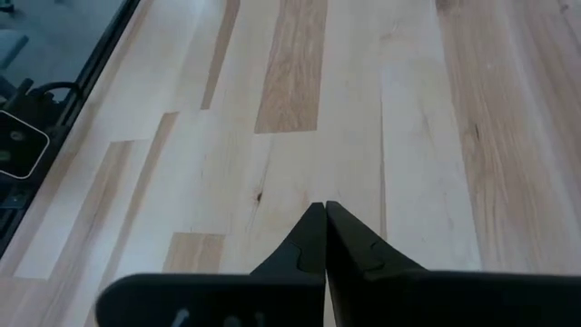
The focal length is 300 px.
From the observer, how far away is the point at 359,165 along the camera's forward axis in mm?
181

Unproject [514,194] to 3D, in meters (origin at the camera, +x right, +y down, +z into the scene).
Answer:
(0.114, 0.015, 0.151)

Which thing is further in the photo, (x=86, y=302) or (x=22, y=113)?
(x=22, y=113)

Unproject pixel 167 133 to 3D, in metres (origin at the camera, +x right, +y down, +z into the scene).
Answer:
(-0.102, -0.026, 0.238)

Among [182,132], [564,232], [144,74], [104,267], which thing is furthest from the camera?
[144,74]

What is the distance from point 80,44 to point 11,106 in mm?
144

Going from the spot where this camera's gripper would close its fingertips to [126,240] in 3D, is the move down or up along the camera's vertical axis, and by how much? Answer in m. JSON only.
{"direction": "down", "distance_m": 0.032}

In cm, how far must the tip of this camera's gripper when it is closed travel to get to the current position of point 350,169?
7.8

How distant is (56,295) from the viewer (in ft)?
0.629

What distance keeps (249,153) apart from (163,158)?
71mm

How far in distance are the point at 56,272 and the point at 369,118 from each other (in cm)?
23.7

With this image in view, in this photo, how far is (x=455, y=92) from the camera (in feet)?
0.621

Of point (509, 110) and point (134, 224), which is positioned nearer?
point (509, 110)

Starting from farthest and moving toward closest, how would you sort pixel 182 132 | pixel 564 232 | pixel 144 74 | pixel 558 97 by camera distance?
pixel 144 74
pixel 182 132
pixel 558 97
pixel 564 232

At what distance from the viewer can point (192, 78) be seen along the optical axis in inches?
10.44

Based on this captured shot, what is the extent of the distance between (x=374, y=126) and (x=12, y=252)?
0.280m

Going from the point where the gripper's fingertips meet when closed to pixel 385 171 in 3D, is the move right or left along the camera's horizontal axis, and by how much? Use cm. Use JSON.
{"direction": "right", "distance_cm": 4.4}

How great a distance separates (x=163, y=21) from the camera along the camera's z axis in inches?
12.93

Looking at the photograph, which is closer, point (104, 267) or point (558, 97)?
point (558, 97)

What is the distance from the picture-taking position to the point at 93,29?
1.165ft

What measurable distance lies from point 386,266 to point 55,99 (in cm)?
33.8

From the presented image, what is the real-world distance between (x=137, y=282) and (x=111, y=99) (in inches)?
11.86

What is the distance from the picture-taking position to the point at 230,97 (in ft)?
0.787

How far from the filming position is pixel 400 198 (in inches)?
6.49

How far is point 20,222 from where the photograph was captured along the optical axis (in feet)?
0.759

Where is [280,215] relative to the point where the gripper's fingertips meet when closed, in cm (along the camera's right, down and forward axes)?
(-1.8, 1.2, 6.9)

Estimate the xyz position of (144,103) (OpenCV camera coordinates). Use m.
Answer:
(-0.134, -0.057, 0.265)
